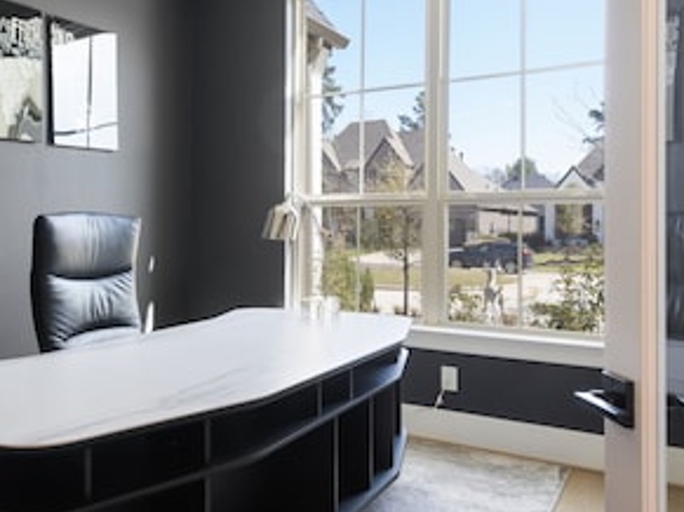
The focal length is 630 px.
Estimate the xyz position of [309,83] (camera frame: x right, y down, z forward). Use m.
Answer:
(-0.23, -1.10, 3.99)

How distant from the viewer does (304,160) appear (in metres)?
4.01

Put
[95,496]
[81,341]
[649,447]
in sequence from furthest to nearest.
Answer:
1. [81,341]
2. [95,496]
3. [649,447]

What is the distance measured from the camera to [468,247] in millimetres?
3644

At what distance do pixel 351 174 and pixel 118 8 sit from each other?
173 centimetres

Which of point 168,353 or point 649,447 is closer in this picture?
point 649,447

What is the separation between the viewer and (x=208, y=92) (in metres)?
4.15

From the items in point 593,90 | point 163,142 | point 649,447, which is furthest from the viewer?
point 163,142

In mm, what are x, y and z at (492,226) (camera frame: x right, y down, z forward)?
(749, -164, 3585)

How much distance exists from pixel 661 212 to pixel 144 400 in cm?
112

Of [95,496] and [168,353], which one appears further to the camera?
[168,353]

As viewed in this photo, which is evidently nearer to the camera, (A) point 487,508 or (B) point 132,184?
(A) point 487,508

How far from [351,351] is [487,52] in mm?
2056

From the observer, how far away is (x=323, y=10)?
12.9 feet

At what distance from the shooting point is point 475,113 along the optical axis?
3.59 meters

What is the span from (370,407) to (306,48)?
2.41 meters

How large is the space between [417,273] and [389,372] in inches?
45.6

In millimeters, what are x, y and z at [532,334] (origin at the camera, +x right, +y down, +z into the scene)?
(909, 388, 3485)

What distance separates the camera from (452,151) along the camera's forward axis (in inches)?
143

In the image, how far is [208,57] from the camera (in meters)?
4.15

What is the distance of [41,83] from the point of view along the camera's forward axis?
9.84ft

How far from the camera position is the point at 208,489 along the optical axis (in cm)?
153

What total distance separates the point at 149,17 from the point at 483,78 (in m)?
2.02
